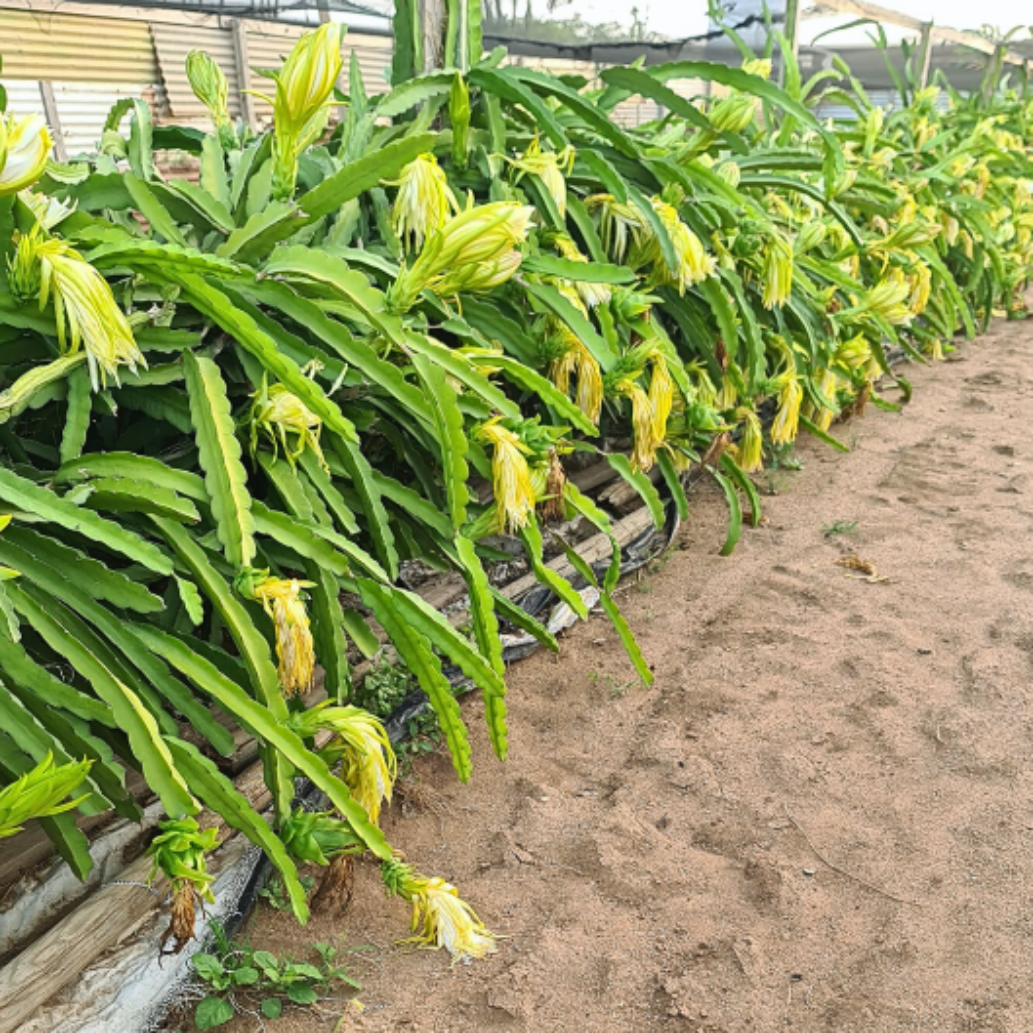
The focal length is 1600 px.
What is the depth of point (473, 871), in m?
2.262
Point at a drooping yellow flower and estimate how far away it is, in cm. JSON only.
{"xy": [77, 305], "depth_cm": 195.9}
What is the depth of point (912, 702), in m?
2.623
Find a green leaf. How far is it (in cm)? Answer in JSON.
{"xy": [245, 645], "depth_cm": 204.8}
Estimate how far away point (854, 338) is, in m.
3.708
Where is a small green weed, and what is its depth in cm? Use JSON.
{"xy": [260, 979], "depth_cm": 205.7}
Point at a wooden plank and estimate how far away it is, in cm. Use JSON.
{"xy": [586, 553], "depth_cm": 309.1}
